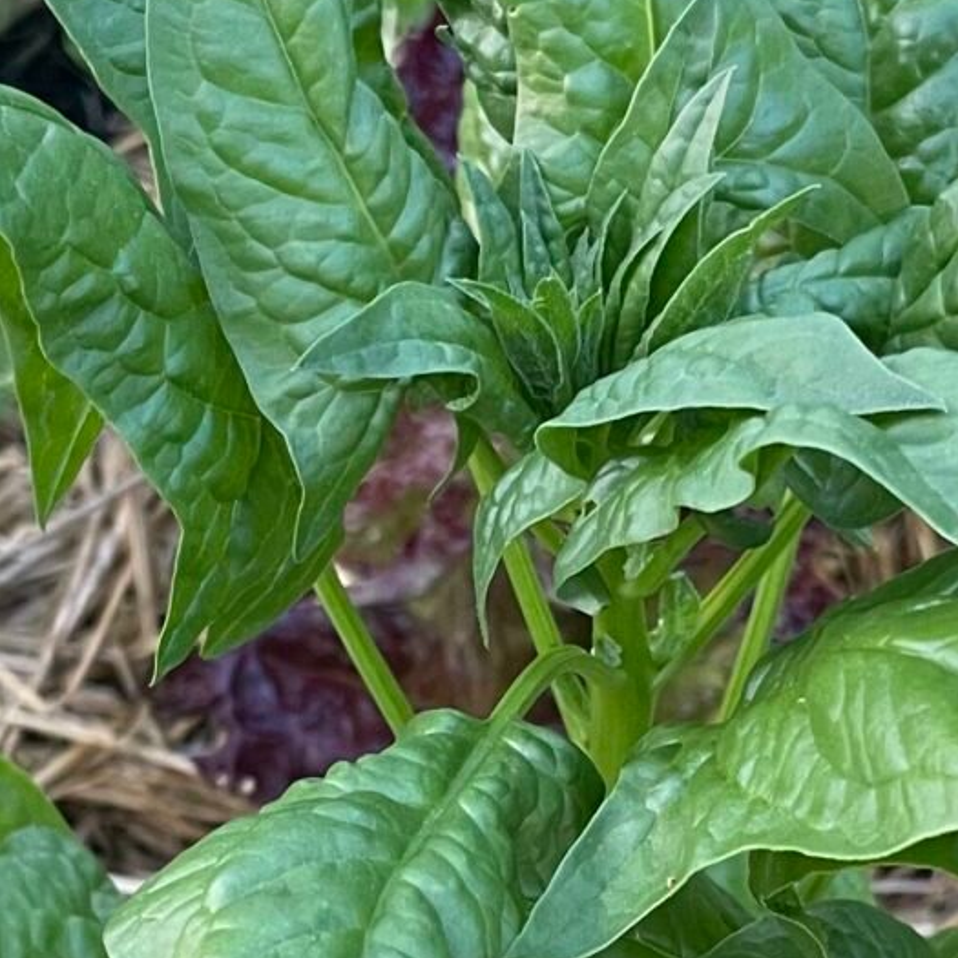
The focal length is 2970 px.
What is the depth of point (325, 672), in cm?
66.1
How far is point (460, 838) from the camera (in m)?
0.384
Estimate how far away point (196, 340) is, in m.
0.418
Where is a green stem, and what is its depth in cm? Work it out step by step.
Location: (760, 624)
Endpoints: (721, 721), (798, 530)
Size in the image = √((798 − 721)² + (721 − 530)²) = 206 px
Physical size ≈ 3.5 cm
Depth = focal length × physical size / size in the image = 2970 × 3.5 / 206 = 50.5 cm
